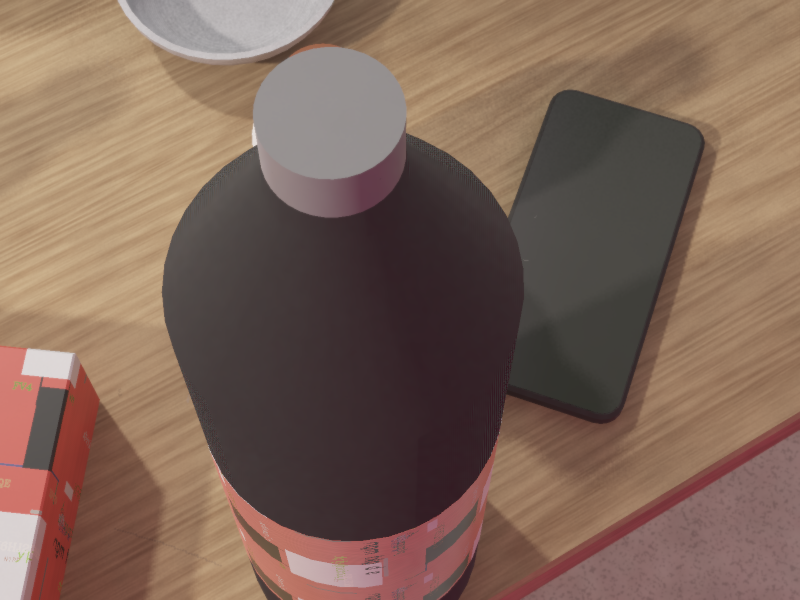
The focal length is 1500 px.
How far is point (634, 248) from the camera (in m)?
0.617
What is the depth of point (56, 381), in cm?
54.7
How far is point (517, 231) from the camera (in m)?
0.620
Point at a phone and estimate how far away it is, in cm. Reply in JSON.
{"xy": [595, 248], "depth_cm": 61.7}
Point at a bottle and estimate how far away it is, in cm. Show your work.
Position in the image: (347, 338)
Edges: (165, 323), (519, 323)
Apparent size = 519 - 165 = 354 px
Actual size ~ 8.4 cm
Depth = focal length * actual size / apparent size = 1500 * 8.4 / 354 = 35.6 cm
